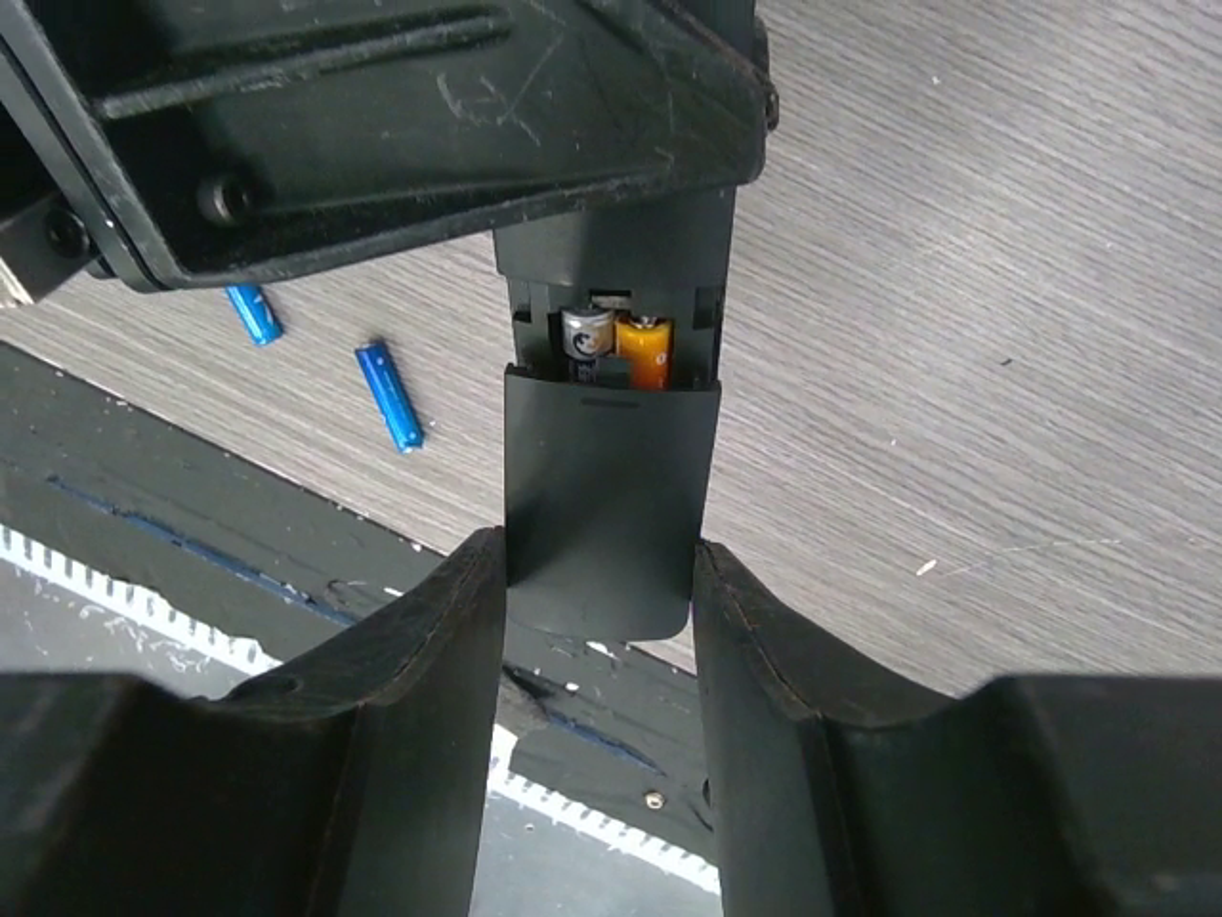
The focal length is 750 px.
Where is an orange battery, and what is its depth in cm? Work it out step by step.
Pixel: (642, 339)
Opposite edges: (640, 389), (645, 318)
Size in the image = sqrt((645 - 640)^2 + (389 - 318)^2) = 71 px
True size ≈ 1.3 cm
Distance = focal length * true size / size in the image = 750 * 1.3 / 71 = 13.7 cm
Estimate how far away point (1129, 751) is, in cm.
3.2
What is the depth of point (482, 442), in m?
0.29
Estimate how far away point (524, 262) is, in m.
0.12
